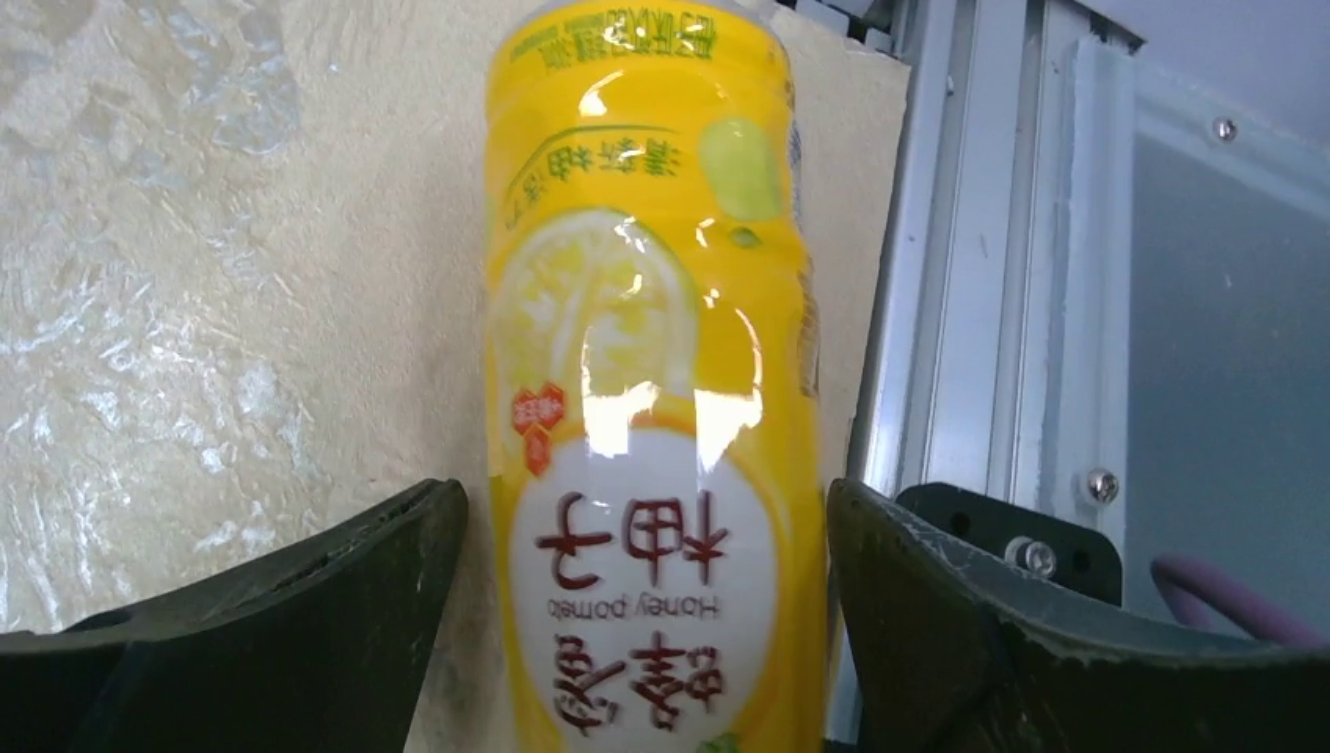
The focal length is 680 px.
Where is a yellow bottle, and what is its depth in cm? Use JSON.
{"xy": [653, 333], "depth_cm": 10.5}
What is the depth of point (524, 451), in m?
0.107
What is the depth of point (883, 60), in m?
0.220
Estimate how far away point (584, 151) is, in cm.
11.0
